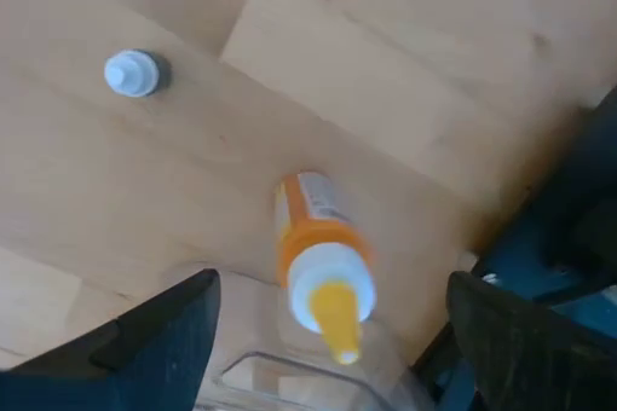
Operator: Does the end effector need a leftward or rightward shift to align with the small bottle near [137, 70]?
Robot: left
Operator: How far in the gripper's pointing direction does the small bottle near [137, 70] lie beyond the fingertips? (in mm)
Robot: 62
Operator: Identify whether the end effector should move up or down in the wrist image to point at the small bottle near [137, 70].
Robot: up
